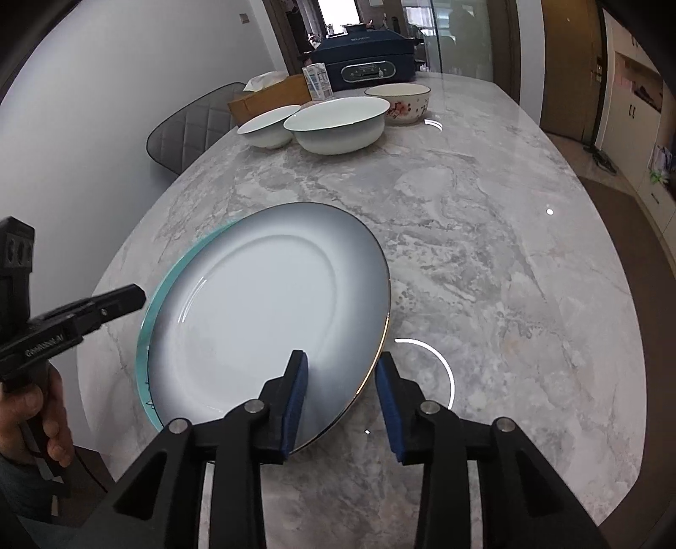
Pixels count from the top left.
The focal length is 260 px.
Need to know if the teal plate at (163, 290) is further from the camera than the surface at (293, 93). No
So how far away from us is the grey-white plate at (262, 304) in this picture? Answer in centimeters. 18 centimeters or so.
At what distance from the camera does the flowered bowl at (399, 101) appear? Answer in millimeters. Maybe 315 millimeters.
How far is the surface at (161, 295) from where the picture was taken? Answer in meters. Close to 0.20 meters.
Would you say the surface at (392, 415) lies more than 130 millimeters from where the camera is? No
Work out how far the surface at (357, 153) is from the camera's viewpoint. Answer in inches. Roughly 13 inches from the viewpoint.
